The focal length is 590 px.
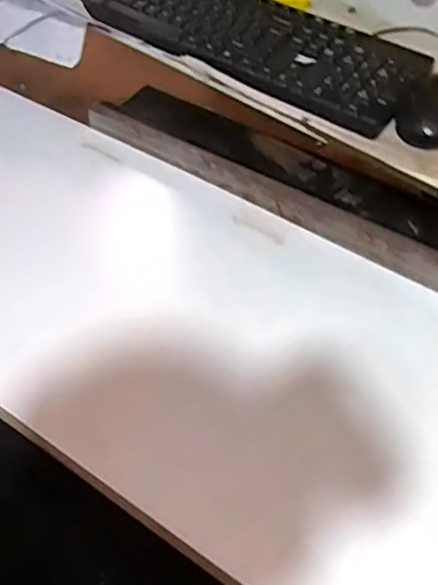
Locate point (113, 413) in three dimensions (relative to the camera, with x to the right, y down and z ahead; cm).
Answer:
(-9.2, 10.5, 52.1)

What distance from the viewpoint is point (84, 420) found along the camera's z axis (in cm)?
51.2

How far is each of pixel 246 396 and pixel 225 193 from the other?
232 mm

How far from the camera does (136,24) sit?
0.67 m

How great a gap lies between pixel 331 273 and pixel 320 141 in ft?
0.43

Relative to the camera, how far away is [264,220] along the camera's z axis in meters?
0.63

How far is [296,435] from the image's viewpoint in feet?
1.69

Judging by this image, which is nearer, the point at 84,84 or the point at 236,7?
the point at 236,7

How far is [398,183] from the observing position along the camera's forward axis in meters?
0.56

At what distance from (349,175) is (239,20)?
214 millimetres

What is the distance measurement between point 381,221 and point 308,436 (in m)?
0.22

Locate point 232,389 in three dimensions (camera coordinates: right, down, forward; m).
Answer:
(0.012, 0.087, 0.542)

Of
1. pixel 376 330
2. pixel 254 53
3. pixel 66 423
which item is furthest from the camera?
pixel 254 53

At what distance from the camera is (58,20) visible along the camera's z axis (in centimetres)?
68.6

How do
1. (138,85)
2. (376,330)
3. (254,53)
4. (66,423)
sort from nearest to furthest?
(66,423) → (376,330) → (254,53) → (138,85)

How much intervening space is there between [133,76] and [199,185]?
6.30 inches

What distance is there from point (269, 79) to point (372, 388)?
318mm

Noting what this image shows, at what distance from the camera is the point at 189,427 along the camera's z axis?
52.1 centimetres

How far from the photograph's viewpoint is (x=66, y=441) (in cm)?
50.1

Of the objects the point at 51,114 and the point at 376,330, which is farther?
the point at 51,114

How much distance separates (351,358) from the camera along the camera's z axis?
21.89 inches

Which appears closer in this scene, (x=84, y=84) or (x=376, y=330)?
(x=376, y=330)

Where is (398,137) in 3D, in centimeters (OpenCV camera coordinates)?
(17.2, -14.8, 57.0)
